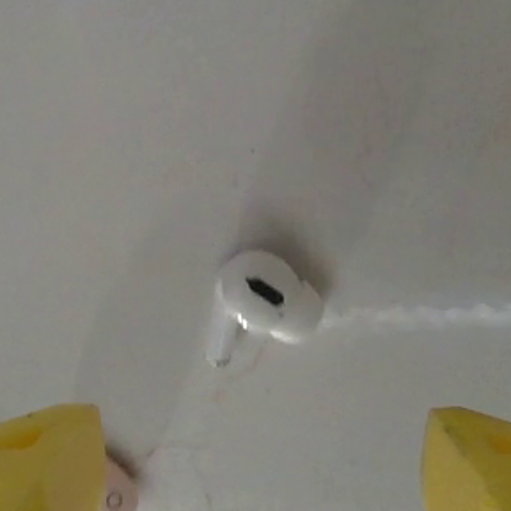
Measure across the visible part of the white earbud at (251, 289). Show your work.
True size: about 1.7 cm
Opposite edges: (241, 253), (265, 334)
Apparent size = sqrt((265 - 241)^2 + (334 - 253)^2) = 84 px
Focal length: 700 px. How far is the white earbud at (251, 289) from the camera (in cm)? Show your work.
Distance = focal length * true size / apparent size = 700 * 1.7 / 84 = 14.2 cm
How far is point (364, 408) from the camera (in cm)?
15.3
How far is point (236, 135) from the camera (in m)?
0.136
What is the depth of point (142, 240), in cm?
15.5
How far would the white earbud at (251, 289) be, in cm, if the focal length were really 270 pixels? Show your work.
Distance = focal length * true size / apparent size = 270 * 1.7 / 84 = 5.5 cm
